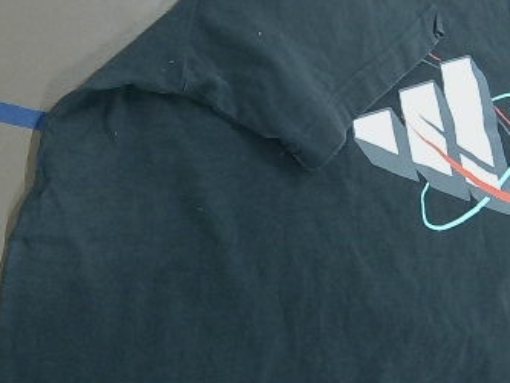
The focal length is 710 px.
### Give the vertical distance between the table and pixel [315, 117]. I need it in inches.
Its height is 0.7 inches.

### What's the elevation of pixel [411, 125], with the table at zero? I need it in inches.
It's 0.0 inches up.

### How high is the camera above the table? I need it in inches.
It's 14.1 inches up.

